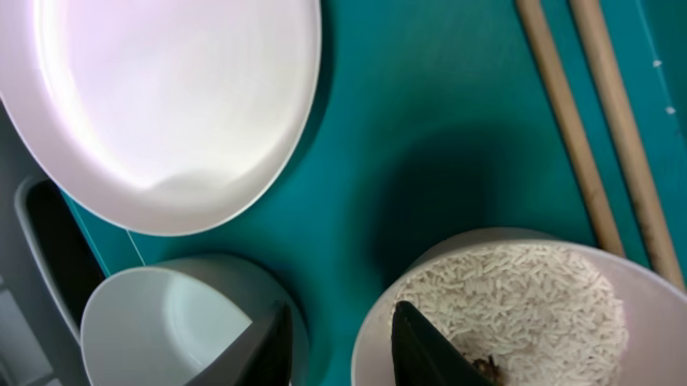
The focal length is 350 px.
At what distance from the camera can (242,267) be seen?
180mm

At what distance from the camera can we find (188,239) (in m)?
0.196

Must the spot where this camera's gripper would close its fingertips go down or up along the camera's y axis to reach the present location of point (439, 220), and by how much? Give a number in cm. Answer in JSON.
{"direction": "up", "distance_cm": 2.2}

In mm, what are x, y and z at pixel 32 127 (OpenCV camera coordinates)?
(-169, -35, 189)

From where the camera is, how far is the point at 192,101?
173 mm

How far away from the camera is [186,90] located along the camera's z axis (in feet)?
0.566

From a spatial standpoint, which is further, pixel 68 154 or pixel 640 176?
pixel 68 154

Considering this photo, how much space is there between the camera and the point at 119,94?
0.183 meters

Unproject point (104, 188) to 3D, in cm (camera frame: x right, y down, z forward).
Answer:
(-13.1, -0.2, 19.2)

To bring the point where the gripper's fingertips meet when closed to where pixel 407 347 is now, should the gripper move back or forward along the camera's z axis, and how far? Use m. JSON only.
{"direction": "back", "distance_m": 0.018}

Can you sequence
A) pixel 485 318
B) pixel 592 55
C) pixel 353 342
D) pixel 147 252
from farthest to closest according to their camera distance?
pixel 147 252 > pixel 353 342 > pixel 485 318 > pixel 592 55

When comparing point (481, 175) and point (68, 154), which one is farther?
point (68, 154)

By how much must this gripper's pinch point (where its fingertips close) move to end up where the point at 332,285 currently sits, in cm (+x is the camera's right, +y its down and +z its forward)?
(-0.4, 1.4, 8.4)

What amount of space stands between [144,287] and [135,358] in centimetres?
4.7

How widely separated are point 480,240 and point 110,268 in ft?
0.691

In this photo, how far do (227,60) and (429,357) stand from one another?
153mm

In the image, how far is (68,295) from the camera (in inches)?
7.78

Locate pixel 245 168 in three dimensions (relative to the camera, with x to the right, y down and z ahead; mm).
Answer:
(-46, -11, 170)

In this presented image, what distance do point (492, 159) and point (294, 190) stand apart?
91 mm

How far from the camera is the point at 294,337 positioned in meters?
0.175

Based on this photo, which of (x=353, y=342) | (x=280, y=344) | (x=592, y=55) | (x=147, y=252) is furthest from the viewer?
(x=147, y=252)

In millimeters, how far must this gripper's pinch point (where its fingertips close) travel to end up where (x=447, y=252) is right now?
73

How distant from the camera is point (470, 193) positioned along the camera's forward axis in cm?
15.1

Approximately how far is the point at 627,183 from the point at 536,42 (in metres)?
0.065

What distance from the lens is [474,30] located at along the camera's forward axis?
5.41 inches

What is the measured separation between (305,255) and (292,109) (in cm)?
7.3

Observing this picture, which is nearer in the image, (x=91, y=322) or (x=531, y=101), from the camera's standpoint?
(x=531, y=101)
